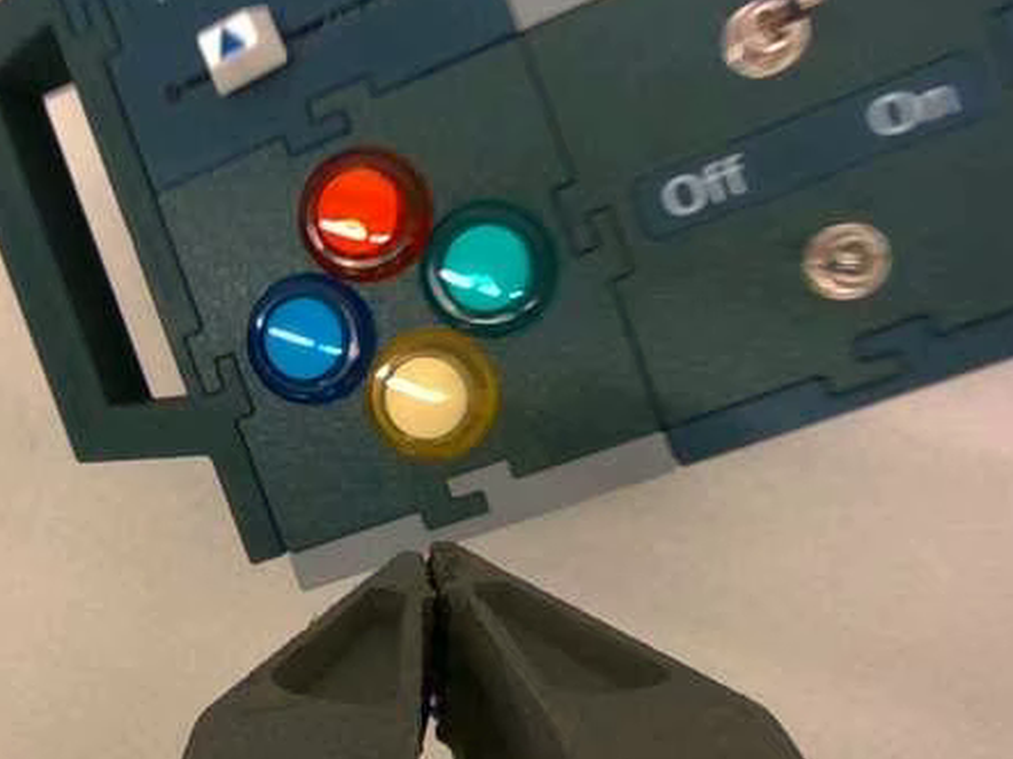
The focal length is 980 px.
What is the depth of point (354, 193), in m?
0.23
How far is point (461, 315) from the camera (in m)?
0.23
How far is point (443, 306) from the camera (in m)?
0.23
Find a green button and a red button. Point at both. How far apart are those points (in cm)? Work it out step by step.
Green button: pixel (489, 267), depth ≈ 22.7 cm
Red button: pixel (363, 209), depth ≈ 23.2 cm
Gap in the image plane ≈ 3.3 cm
Depth gap = 23.2 - 22.7 = 0.5 cm
Total distance = sqrt(gap in the image plane^2 + depth gap^2) = sqrt(3.3^2 + 0.5^2) = 3.3 cm
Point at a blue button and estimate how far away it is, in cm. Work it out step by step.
Location: (308, 340)
Opposite edges: (290, 399), (331, 277)
Apparent size = sqrt((331 - 290)^2 + (399 - 277)^2) = 129 px
Actual size ≈ 3.2 cm
Depth = focal length * actual size / apparent size = 980 * 3.2 / 129 = 24.3 cm
